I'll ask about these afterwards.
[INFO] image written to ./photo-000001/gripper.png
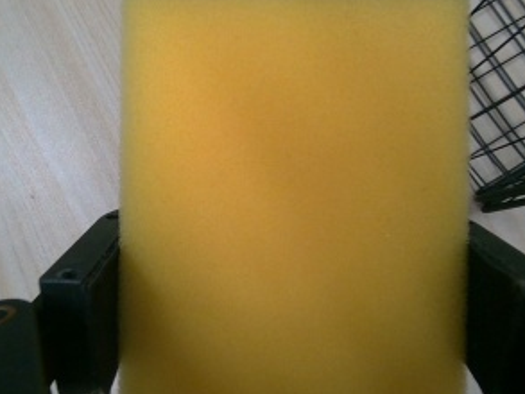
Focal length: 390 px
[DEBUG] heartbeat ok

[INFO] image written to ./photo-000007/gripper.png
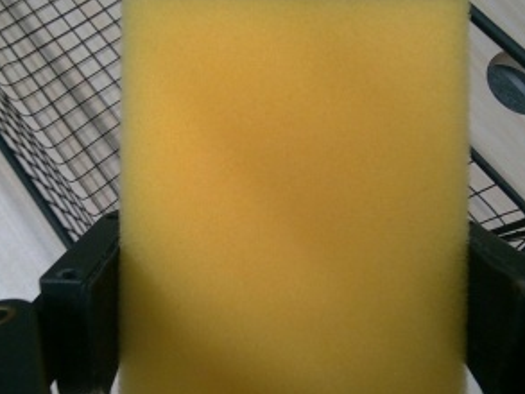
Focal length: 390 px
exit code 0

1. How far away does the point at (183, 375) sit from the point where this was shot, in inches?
2.9 inches.
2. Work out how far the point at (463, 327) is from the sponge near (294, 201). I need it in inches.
About 1.6 inches.
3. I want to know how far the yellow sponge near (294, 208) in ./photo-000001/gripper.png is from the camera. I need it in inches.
2.8 inches or so.
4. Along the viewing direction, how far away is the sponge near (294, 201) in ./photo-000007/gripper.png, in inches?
Maybe 2.8 inches.
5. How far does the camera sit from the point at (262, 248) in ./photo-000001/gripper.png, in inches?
Close to 2.8 inches.
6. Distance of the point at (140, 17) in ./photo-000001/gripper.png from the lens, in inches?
The camera is 2.7 inches from the point at (140, 17) in ./photo-000001/gripper.png.
